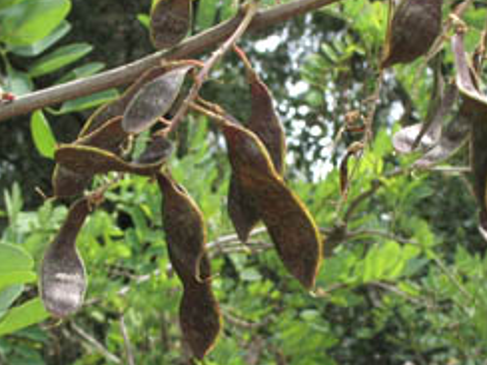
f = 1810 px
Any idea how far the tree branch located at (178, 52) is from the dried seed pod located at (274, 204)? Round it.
6 centimeters
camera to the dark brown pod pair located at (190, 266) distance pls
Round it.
56 centimeters
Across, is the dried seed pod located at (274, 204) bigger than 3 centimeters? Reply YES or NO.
NO
